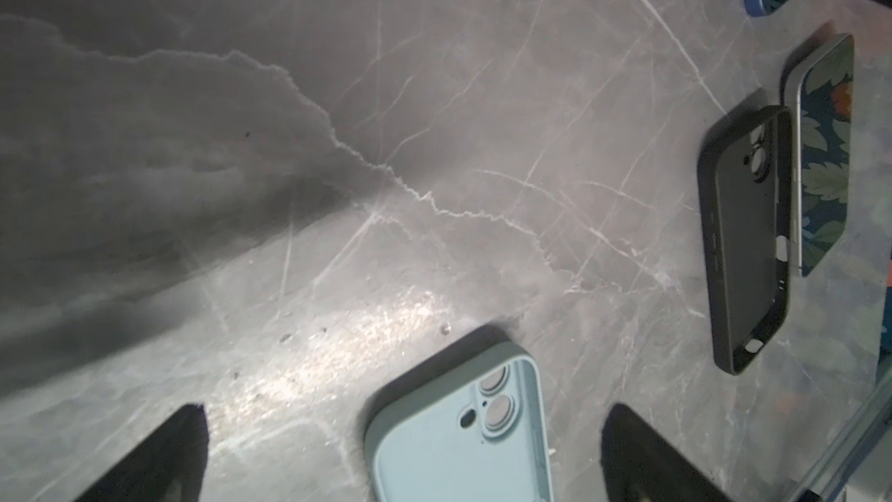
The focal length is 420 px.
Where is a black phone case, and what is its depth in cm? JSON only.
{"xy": [741, 197], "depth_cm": 23.7}
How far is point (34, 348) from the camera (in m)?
0.101
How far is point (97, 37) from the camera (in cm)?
9.8
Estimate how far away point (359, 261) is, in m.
0.138
